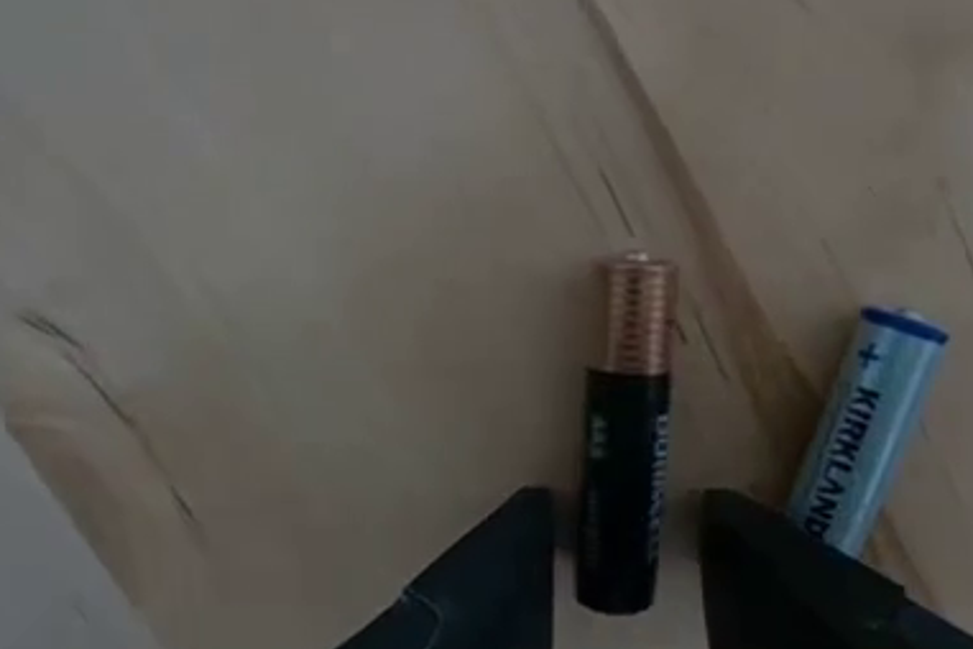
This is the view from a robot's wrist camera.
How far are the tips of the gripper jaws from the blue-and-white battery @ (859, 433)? 3.1 cm.
